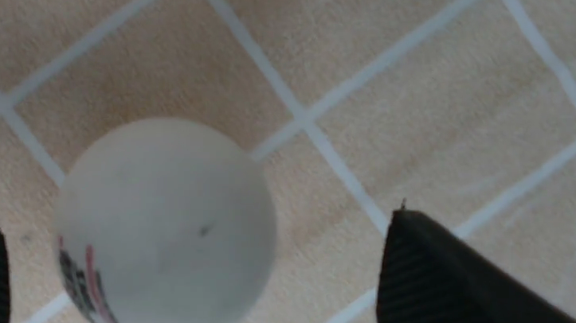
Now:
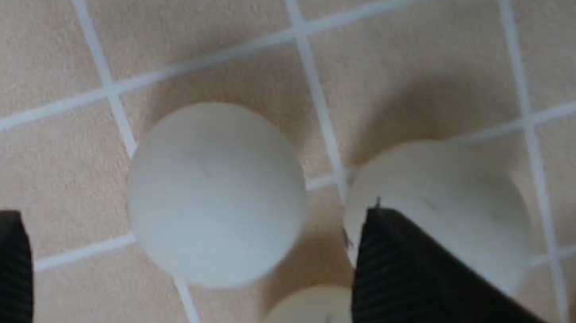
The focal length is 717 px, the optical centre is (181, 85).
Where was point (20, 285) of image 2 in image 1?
on the gripper
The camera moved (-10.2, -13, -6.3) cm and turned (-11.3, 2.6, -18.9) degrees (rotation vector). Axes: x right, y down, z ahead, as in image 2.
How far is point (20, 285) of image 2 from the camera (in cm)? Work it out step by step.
Match in image 1: it moves with the camera, so can't triangulate
Estimated depth ≈ 11.0 cm
